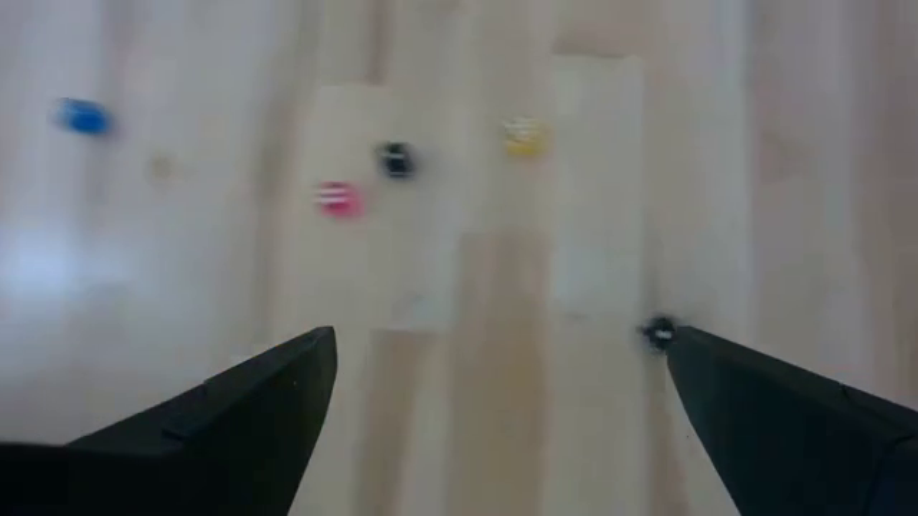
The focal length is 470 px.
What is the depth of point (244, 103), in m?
0.256
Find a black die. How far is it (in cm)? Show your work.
Pixel: (393, 152)
Edges: (396, 142), (396, 178)
Size in pixels = 178 - 142 = 36 px
Physical size ~ 1.8 cm
Distance from the camera = focal length * physical size / size in pixels = 470 * 1.8 / 36 = 23.5 cm
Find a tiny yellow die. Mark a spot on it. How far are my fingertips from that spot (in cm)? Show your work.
Where the fingertips would meet: at (506, 343), depth ~ 11.0 cm
Tiny yellow die: at (524, 129), depth ~ 23.0 cm
Ahead = object depth - fingertip depth = 23.0 - 11.0 = 12.0 cm
Right of the fingertips ~ 2.0 cm
Down from the fingertips ~ -8.4 cm
Straight-line distance = sqrt(ahead**2 + right**2 + down**2) = sqrt(12.0**2 + 2.0**2 + (-8.4)**2) = 14.8 cm
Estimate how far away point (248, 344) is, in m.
0.236
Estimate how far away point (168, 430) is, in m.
0.060
